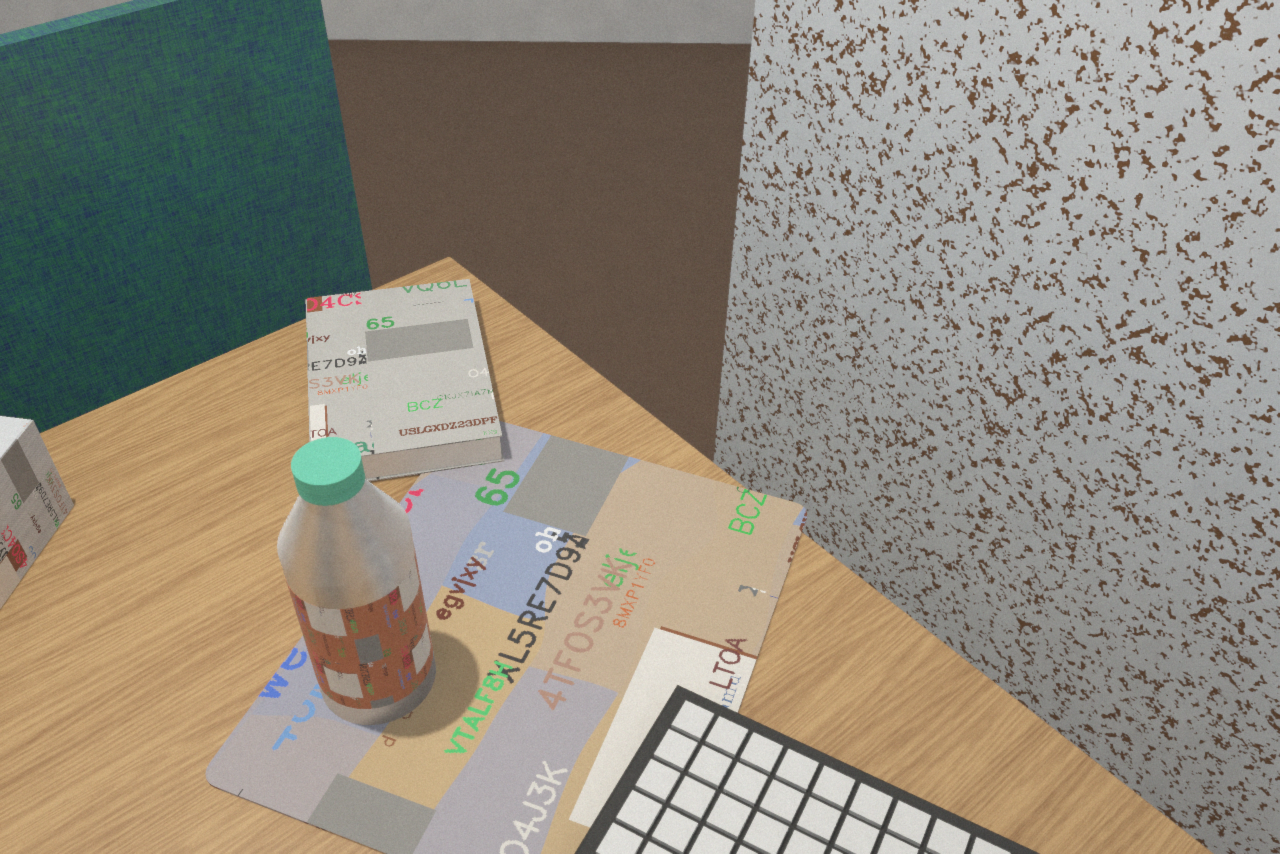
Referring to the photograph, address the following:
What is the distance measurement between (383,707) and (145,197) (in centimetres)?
51.9

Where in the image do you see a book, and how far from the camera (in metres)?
[402, 378], 0.741 metres

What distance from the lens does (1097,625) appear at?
100.5cm

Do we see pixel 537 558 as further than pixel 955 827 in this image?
Yes

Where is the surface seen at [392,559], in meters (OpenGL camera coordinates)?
(-0.113, -0.061, -0.508)

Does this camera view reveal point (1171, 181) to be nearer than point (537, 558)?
No

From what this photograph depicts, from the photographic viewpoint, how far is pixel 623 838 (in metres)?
0.515

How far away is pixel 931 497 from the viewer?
43.30 inches

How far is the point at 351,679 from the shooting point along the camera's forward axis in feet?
1.795

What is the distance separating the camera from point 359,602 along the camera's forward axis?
0.509 metres

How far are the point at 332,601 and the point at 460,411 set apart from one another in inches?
9.13

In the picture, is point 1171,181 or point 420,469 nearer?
point 420,469

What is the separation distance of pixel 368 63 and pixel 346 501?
254.2 centimetres

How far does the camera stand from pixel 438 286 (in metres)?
0.817

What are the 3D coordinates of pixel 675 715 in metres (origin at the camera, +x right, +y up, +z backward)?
(0.018, -0.147, -0.567)

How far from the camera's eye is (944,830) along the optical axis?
521 mm

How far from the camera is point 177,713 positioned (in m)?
0.580

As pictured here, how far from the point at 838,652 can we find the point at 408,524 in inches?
9.86
